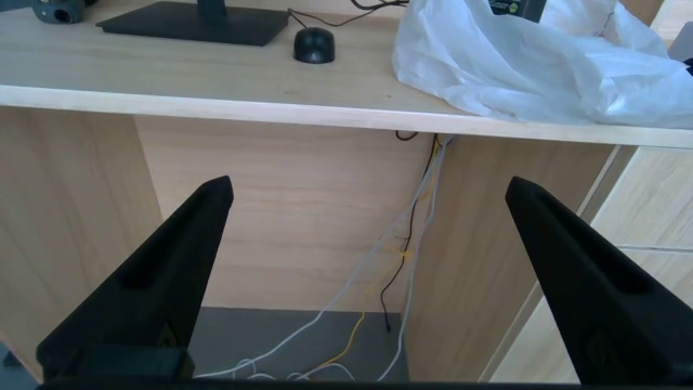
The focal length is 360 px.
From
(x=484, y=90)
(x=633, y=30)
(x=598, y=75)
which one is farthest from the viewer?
(x=633, y=30)

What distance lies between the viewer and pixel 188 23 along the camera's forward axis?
0.486 m

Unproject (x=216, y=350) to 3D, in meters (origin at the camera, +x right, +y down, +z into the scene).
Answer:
(-0.406, 0.458, 1.114)

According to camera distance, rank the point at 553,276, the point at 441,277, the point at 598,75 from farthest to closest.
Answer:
the point at 441,277 → the point at 598,75 → the point at 553,276

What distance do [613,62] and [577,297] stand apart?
22.2 centimetres

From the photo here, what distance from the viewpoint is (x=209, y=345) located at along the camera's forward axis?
112.8 centimetres

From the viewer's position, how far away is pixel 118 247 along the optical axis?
0.808 metres

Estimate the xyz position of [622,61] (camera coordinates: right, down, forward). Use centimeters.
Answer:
(18.5, -9.6, 23.4)

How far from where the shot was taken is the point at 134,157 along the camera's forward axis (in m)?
0.819

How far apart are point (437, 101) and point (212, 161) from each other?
2.199ft

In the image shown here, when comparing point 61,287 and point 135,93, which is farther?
point 61,287

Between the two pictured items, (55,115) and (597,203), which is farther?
(55,115)

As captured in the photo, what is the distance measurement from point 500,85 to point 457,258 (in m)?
0.511

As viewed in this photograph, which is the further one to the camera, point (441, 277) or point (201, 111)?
point (441, 277)

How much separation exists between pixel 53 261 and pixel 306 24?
0.617 metres

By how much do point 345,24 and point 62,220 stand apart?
614 mm

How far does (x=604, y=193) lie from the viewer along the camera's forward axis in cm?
39.1

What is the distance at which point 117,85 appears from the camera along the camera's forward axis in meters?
0.326

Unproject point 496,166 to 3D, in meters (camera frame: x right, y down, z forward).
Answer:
(0.258, -0.066, 0.602)

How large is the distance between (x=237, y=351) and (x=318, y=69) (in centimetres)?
99.0

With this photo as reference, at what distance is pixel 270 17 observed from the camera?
535mm

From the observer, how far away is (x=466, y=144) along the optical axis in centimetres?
73.0

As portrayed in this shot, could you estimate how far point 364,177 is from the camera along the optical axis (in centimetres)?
90.7
